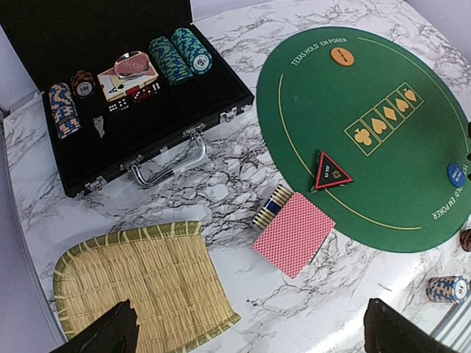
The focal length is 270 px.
Prompt: Sweeping your eyes across from the left edge, would the black case at (66, 27) be seen before or after the midpoint?
Response: before

Prompt: Which side of the frame, right or left, holds the dark red-edged triangle at (333, 176)?
Response: right

Prompt: Which side should I shove the black case at (66, 27) from, left or right, so it slides out of the frame across the closer side edge?
Response: right

Prompt: To slide the dark red-edged triangle at (333, 176) to the horizontal centre of the photo, which way should it move, left or right?
Response: left

